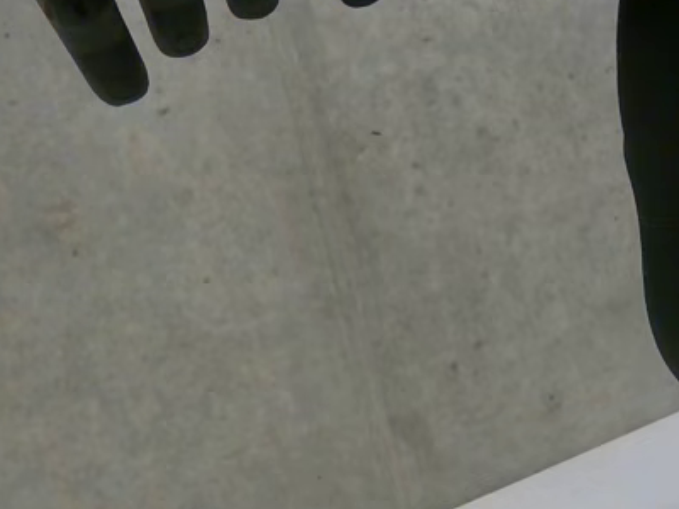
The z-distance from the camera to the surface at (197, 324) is 67.0cm.
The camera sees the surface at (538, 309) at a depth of 77.4cm.
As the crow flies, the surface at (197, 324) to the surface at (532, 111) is 45.2cm.
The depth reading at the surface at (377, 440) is 71.7cm.
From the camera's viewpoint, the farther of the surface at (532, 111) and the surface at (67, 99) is the surface at (532, 111).
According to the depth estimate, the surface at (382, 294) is 72.2cm from the camera.
